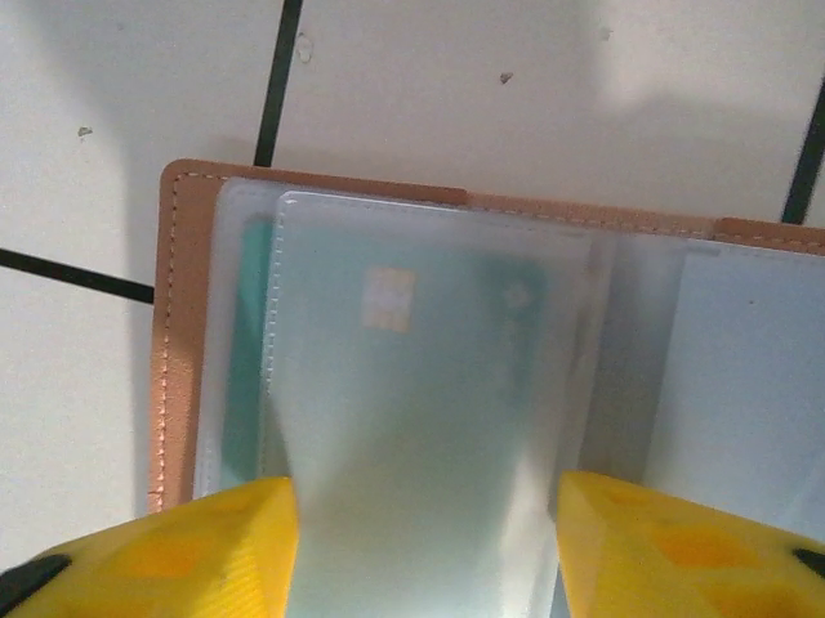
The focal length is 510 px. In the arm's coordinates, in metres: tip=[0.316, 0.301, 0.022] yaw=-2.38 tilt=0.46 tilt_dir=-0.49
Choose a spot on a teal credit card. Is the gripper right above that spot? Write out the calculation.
Teal credit card: pixel (445, 340)
Spot straight below the gripper: (423, 502)
Error right in the picture ≈ 0.005 m
Error up in the picture ≈ 0.030 m
Picture right, in the arm's axes = (cos(yaw), sin(yaw)) = (cos(-2.38), sin(-2.38)) = (-0.724, -0.690)
Picture up, in the arm's axes = (-sin(yaw), cos(yaw)) = (0.690, -0.724)
Move = error right × picture right + error up × picture up = 0.005 × (-0.724, -0.690) + 0.030 × (0.690, -0.724) = (0.017, -0.025) m
New position = tip + move = (0.316, 0.301) + (0.017, -0.025) = (0.333, 0.276) m
Distance to move = √(0.017² + (-0.025)²) = 0.030 m
Lined up (within 0.02 m)? 0.030 ≥ 0.02, so no
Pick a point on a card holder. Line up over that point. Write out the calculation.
Card holder: pixel (182, 323)
Spot straight below the gripper: (423, 502)
Error right in the picture ≈ -0.048 m
Error up in the picture ≈ 0.034 m
Picture right, in the arm's axes = (cos(yaw), sin(yaw)) = (cos(-2.38), sin(-2.38)) = (-0.724, -0.690)
Picture up, in the arm's axes = (-sin(yaw), cos(yaw)) = (0.690, -0.724)
Move = error right × picture right + error up × picture up = -0.048 × (-0.724, -0.690) + 0.034 × (0.690, -0.724) = (0.058, 0.009) m
New position = tip + move = (0.316, 0.301) + (0.058, 0.009) = (0.374, 0.310) m
Distance to move = √(0.058² + 0.009²) = 0.059 m
Lined up to begin with (within 0.02 m)? 0.059 ≥ 0.02, so no
